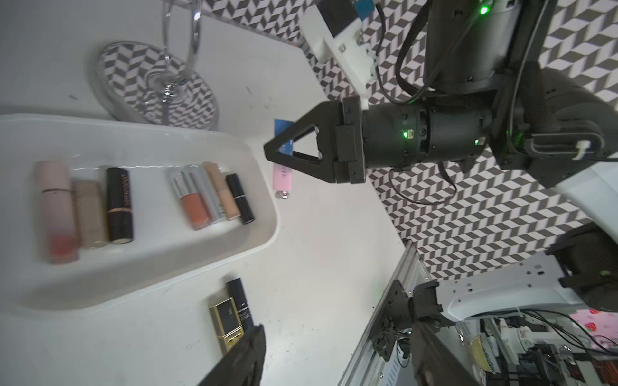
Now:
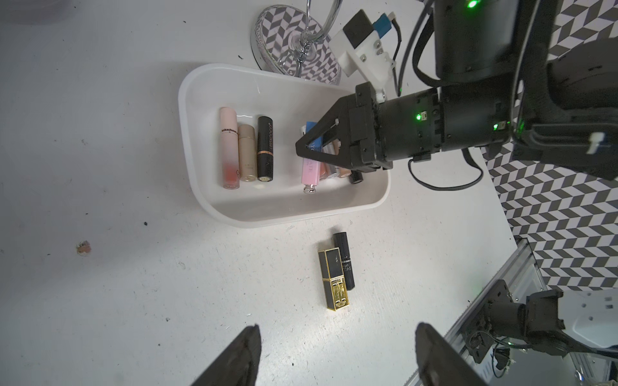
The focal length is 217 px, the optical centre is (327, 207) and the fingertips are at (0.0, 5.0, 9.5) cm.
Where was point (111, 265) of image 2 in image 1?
out of view
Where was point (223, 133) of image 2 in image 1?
[45, 195]
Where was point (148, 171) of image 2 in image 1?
out of view
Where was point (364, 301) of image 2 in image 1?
[271, 344]
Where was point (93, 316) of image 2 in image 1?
out of view
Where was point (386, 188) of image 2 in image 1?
[274, 226]
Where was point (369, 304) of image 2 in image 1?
[276, 345]
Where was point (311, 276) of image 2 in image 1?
[201, 339]
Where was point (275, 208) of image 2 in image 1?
[140, 274]
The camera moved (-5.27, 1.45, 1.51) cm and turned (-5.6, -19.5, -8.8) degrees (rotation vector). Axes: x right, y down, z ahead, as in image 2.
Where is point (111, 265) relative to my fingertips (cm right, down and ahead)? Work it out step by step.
In image 1: out of view, so can't triangulate
Depth by eye ≈ 20.9 cm
Right of the camera ≈ -21.0 cm
Down from the camera ≈ 5.2 cm
From the fingertips = (right, down, depth) - fingertips = (-21.0, 5.2, 20.9) - (0.0, 5.0, 9.5) = (-21.0, 0.2, 11.4) cm
Would closing now pinch that exact spot? no
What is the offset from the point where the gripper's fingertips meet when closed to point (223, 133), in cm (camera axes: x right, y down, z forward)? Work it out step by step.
In image 1: (45, 195)
Lens distortion: small
Corrected for the turn = (45, 195) rotated by (5.6, 19.5, 8.8) degrees = (189, 152)
Disparity in x = 189 - 223 = -34 px
Pixels from centre = 189 - 327 = -138 px
Depth = (focal length * move right - pixels from centre * move ahead) / disparity = (217 * (-5.27) - (-138) * 1.51) / (-34) = (-1143.59 - (-208.38)) / (-34) = -935.21 / (-34) = 27.5 cm
Right of the camera ≈ -13.2 cm
Down from the camera ≈ -8.8 cm
From the fingertips = (right, down, depth) - fingertips = (-13.2, -8.8, 27.5) - (0.0, 5.0, 9.5) = (-13.2, -13.8, 18.0) cm
Would closing now pinch that exact spot? no
